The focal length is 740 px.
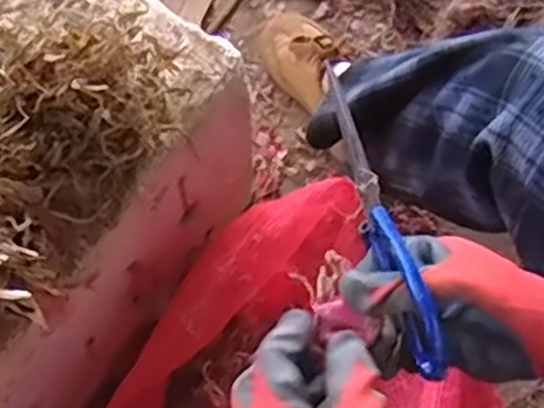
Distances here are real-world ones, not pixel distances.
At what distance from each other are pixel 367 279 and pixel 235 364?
1.096ft

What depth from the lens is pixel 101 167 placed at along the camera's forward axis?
0.539 m

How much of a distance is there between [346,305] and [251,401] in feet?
0.265

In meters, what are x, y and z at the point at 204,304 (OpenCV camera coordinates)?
(-0.054, 0.080, 0.590)

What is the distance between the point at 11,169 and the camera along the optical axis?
18.90 inches

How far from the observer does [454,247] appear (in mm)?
442

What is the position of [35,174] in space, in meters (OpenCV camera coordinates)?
(-0.158, -0.020, 0.495)

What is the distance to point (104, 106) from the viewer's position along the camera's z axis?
1.664 feet

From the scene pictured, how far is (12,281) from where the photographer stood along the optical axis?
49.3cm

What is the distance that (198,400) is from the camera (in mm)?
681

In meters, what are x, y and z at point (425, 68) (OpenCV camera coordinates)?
(0.127, -0.112, 0.613)

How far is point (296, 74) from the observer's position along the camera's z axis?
924 millimetres

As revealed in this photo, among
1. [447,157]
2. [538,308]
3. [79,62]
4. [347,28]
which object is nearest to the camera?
[538,308]

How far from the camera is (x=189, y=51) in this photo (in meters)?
0.619

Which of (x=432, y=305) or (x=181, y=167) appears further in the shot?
(x=181, y=167)

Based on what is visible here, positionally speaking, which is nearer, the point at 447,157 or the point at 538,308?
the point at 538,308

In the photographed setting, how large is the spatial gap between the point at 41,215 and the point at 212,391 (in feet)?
0.916

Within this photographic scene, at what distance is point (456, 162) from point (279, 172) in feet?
1.122

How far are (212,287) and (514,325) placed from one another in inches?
10.46

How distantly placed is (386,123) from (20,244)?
0.359 metres

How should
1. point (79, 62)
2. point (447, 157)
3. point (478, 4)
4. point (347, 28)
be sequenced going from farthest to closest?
point (347, 28), point (478, 4), point (447, 157), point (79, 62)

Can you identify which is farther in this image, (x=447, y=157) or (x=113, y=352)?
(x=113, y=352)

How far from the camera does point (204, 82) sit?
0.612 metres
